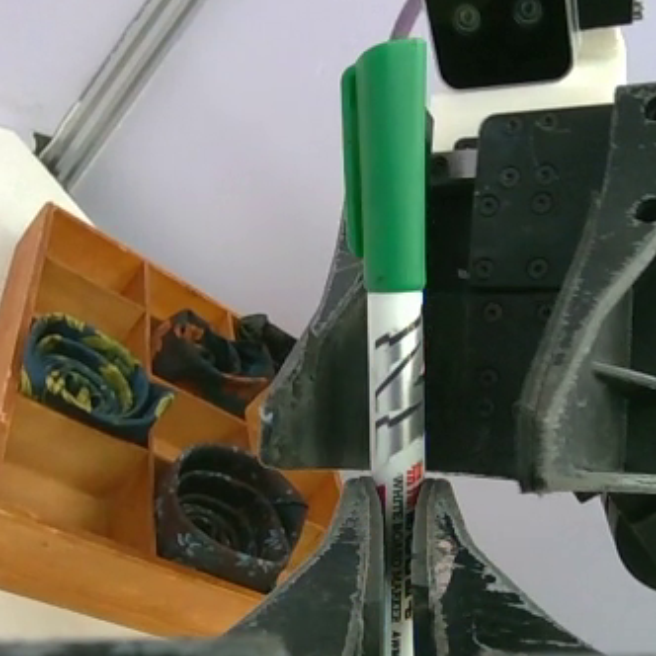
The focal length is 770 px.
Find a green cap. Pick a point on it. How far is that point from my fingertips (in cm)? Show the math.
Where the fingertips would meet: pixel (402, 497), depth ~ 14.9 cm
Green cap: pixel (384, 87), depth ~ 12.4 cm
Forward = object depth - fingertip depth = 12.4 - 14.9 = -2.5 cm
Right of the fingertips ~ -0.3 cm
Down from the fingertips ~ -6.9 cm
Total distance = sqrt(forward**2 + right**2 + down**2) = sqrt((-2.5)**2 + (-0.3)**2 + (-6.9)**2) = 7.3 cm
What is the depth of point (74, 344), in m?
0.48
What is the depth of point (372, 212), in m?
0.13
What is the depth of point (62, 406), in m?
0.42
